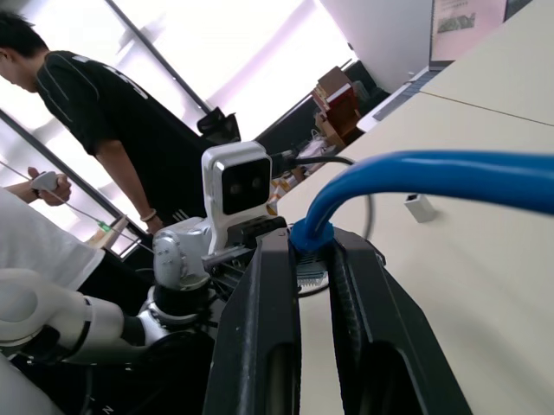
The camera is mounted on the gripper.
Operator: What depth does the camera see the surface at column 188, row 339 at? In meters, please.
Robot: Estimated at 0.393 meters.
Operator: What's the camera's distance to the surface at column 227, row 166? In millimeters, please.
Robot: Around 226 millimeters.
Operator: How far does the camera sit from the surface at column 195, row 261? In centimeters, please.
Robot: Looks like 33.1 centimeters.
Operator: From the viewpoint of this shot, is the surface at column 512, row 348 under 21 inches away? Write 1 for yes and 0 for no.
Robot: 1
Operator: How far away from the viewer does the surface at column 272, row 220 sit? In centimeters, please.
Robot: Depth: 25.2 centimeters.
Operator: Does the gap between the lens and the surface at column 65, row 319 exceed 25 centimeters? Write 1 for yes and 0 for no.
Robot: 1
